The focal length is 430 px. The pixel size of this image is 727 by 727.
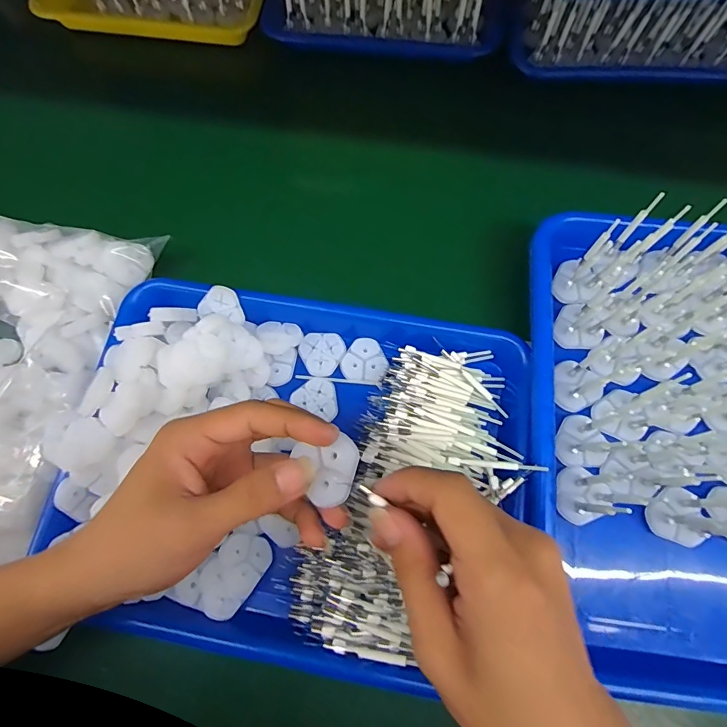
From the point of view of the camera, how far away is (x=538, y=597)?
0.150 metres

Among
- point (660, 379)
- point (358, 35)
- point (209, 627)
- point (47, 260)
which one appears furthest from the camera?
point (358, 35)

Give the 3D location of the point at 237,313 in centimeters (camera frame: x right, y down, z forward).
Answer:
(-10.1, -4.0, 34.1)

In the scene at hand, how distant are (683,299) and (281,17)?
47.7 centimetres

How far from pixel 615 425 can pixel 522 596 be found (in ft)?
0.680

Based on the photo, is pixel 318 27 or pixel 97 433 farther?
pixel 318 27

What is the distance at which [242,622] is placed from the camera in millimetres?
287

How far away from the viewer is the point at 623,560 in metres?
0.296

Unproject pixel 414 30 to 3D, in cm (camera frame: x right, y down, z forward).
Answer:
(5.4, -35.5, 45.5)

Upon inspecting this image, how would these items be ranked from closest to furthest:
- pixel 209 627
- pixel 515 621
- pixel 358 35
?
pixel 515 621 → pixel 209 627 → pixel 358 35

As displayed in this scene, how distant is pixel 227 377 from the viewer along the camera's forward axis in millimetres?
331

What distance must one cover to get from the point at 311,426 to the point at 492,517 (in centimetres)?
9.2

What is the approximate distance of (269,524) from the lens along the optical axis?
12.18 inches

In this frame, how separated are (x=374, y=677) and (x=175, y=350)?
0.248 m

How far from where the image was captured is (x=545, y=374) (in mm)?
308

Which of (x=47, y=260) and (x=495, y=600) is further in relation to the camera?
(x=47, y=260)

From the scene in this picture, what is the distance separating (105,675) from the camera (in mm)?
311

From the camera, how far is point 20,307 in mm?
347

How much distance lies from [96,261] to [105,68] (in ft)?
1.179

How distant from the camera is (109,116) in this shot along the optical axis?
60.1cm

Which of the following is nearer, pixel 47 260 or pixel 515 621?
pixel 515 621

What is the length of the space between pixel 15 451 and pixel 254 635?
0.208 meters

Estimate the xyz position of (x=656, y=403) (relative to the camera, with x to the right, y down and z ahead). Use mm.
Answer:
(212, 29, 308)
